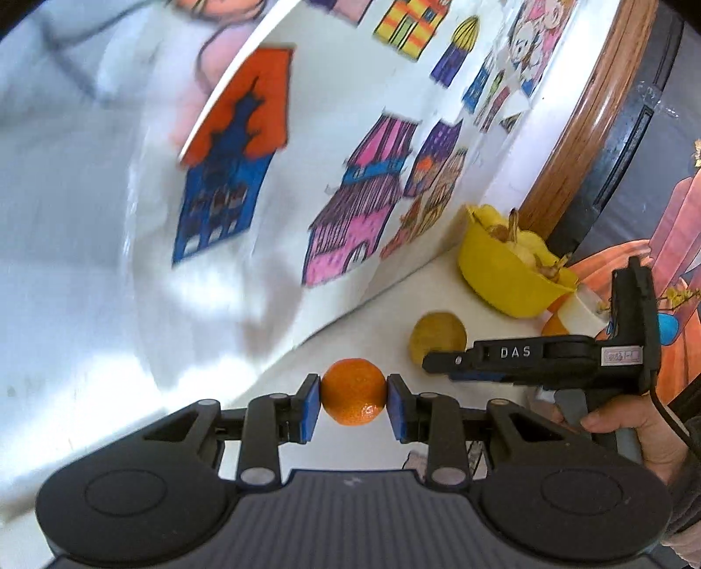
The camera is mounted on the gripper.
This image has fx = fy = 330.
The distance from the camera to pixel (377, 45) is 96 mm.
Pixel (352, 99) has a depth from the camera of 112 mm.
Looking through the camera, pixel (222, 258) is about 119 mm away.
